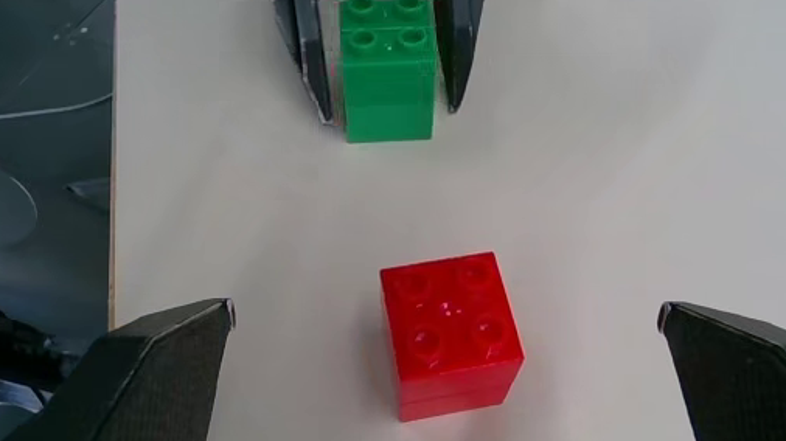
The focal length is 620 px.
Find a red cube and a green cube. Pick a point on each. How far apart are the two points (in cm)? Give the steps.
Red cube: at (451, 322), depth ≈ 14.4 cm
Green cube: at (389, 34), depth ≈ 19.2 cm
Offset in the image plane ≈ 8.8 cm
Depth offset = 19.2 - 14.4 = 4.8 cm
Distance = √(offset in the image plane² + depth offset²) = √(8.8² + 4.8²) = 10.0 cm
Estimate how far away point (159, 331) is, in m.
0.075
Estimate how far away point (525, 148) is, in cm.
21.6
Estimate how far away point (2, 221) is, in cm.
34.6
